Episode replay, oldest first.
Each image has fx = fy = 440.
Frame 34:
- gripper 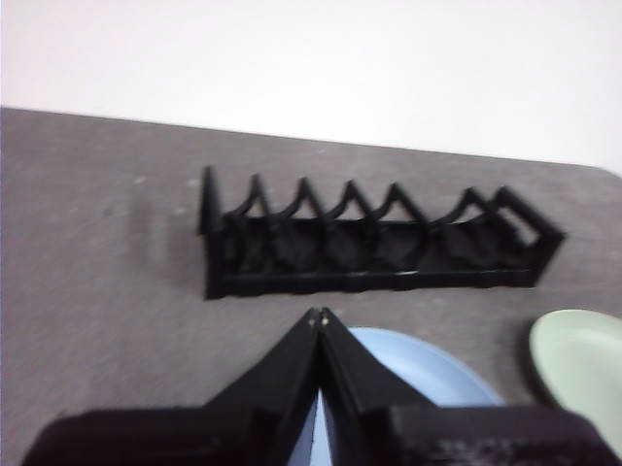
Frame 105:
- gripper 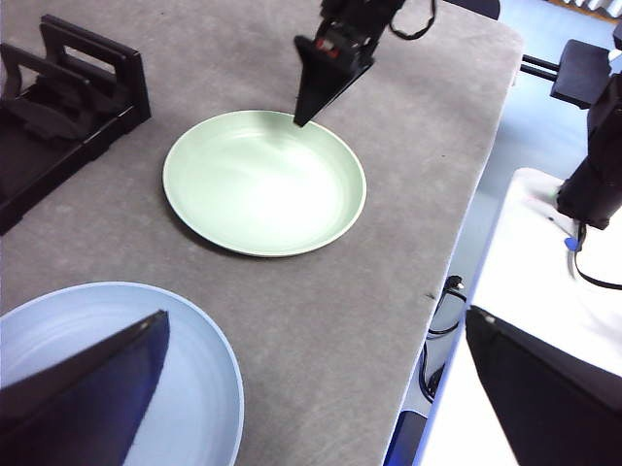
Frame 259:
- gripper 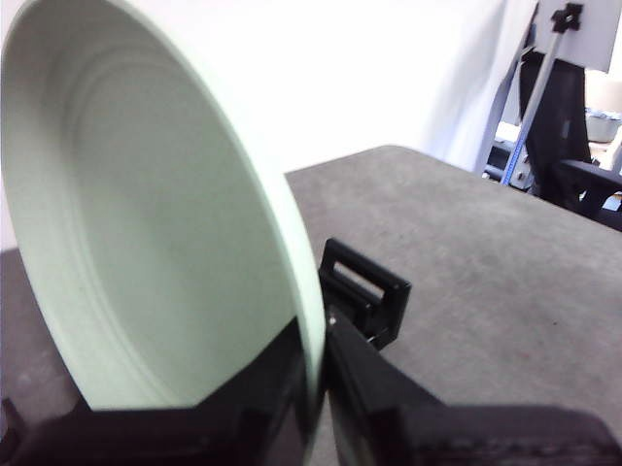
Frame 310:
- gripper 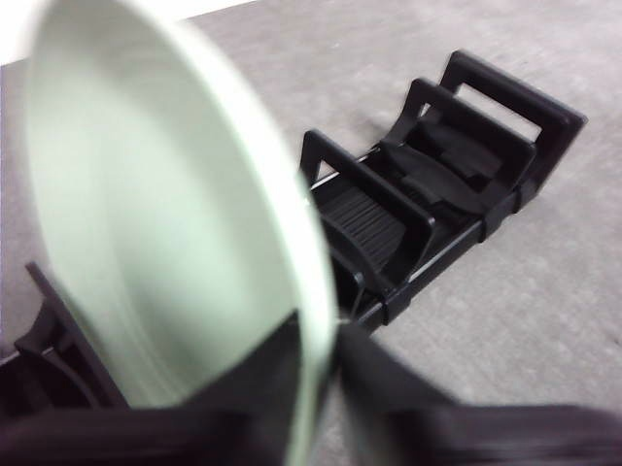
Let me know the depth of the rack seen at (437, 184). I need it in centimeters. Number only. 34.8
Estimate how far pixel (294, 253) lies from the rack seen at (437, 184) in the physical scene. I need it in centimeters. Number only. 26.4
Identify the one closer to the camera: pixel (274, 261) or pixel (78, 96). pixel (274, 261)
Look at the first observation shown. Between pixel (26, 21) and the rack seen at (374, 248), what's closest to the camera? rack seen at (374, 248)
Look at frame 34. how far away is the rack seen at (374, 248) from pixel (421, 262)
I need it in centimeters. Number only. 9.2
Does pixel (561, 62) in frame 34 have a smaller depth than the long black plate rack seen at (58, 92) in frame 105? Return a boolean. false
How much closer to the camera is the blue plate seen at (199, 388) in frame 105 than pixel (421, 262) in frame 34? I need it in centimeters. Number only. 18.8
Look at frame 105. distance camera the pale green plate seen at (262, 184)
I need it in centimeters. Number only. 46.0
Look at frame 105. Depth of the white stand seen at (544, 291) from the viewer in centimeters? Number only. 43.4
